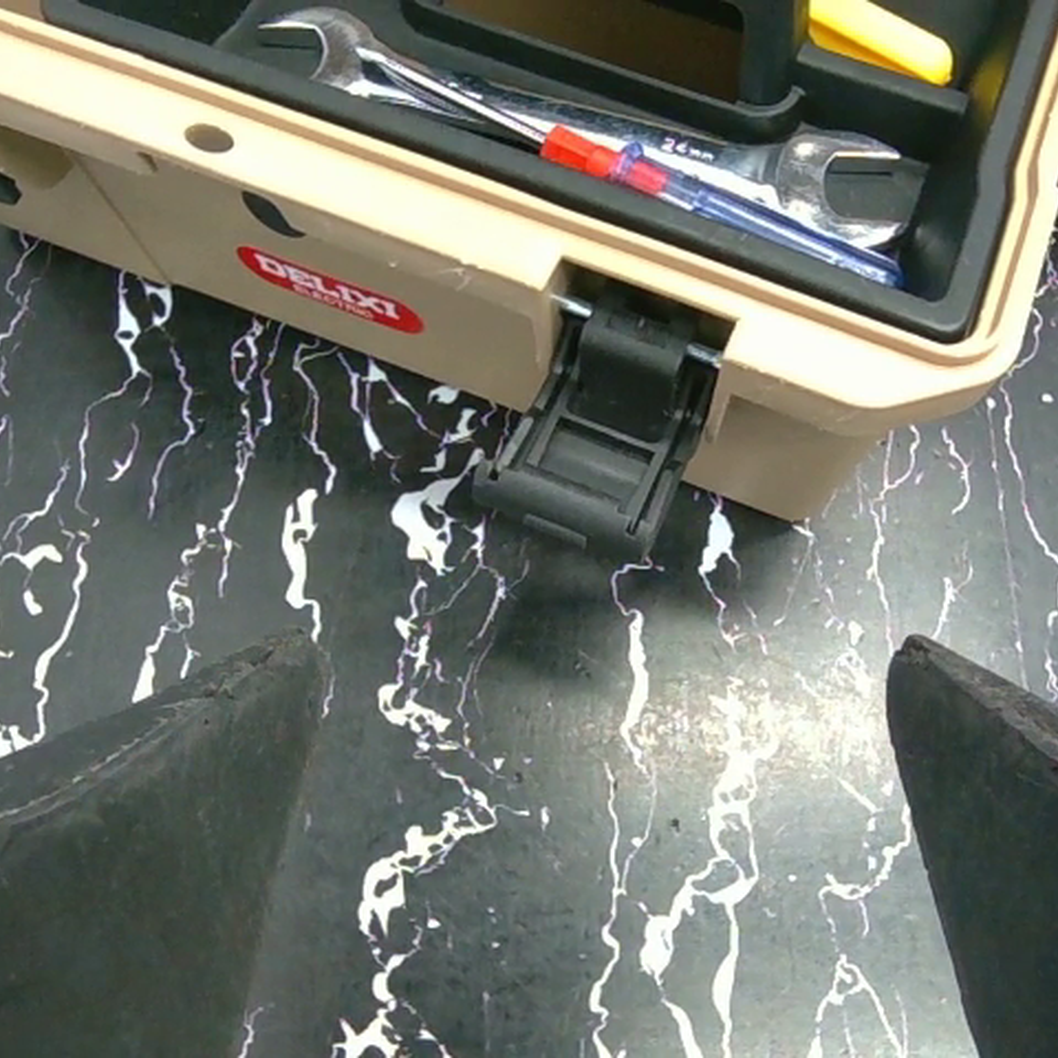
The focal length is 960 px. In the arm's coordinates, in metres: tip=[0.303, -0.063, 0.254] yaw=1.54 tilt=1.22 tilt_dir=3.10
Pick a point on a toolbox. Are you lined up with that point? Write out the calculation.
Toolbox: at (708, 362)
Going straight down, the gripper lands at: (586, 786)
Error right in the picture ≈ 0.030 m
Error up in the picture ≈ 0.100 m
Picture right, in the arm's axes = (cos(yaw), sin(yaw)) = (cos(1.54), sin(1.54)) = (0.031, 1.000)
Picture up, in the arm's axes = (-sin(yaw), cos(yaw)) = (-1.000, 0.031)
Move = error right × picture right + error up × picture up = 0.030 × (0.031, 1.000) + 0.100 × (-1.000, 0.031) = (-0.099, 0.033) m
Goal = tip + move = (0.303, -0.063) + (-0.099, 0.033) = (0.204, -0.030) m
Distance to move = √((-0.099)² + 0.033²) = 0.104 m
Lined up (within 0.02 m)? 0.104 ≥ 0.02, so no
